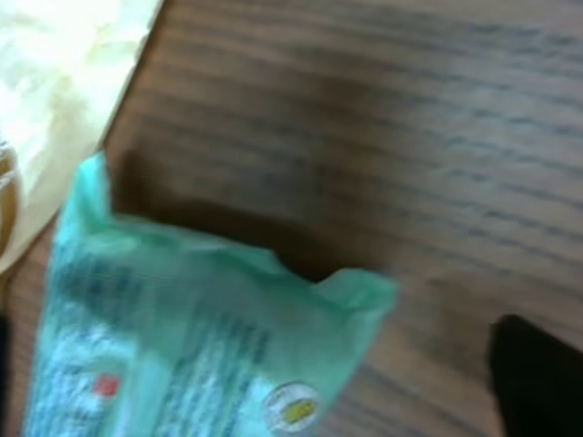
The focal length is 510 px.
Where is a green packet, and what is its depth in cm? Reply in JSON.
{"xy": [195, 345], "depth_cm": 10.8}
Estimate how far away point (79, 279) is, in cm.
11.3
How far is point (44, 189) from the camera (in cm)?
13.3
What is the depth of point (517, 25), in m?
0.12
